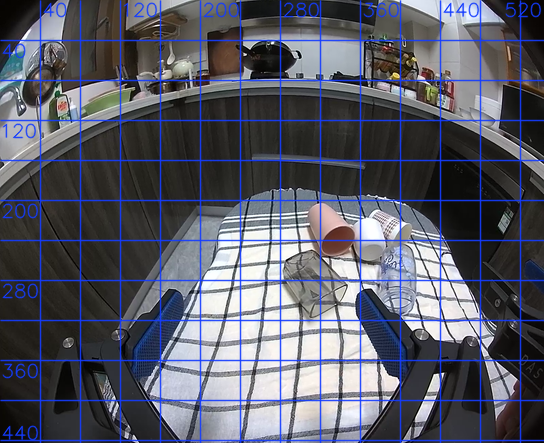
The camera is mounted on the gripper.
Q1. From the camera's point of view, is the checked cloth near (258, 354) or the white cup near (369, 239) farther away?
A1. white cup

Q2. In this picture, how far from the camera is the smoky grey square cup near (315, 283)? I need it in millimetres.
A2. 297

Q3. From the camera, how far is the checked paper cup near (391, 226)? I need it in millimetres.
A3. 391

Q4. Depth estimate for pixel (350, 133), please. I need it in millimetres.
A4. 887

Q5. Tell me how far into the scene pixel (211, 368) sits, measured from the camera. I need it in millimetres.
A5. 236

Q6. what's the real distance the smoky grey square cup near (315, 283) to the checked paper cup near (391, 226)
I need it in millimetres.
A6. 230

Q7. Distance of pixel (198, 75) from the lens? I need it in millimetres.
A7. 1108

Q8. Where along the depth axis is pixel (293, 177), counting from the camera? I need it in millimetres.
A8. 1093

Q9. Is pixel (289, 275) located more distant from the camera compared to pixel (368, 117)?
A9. no

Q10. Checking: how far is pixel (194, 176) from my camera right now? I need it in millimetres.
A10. 1185

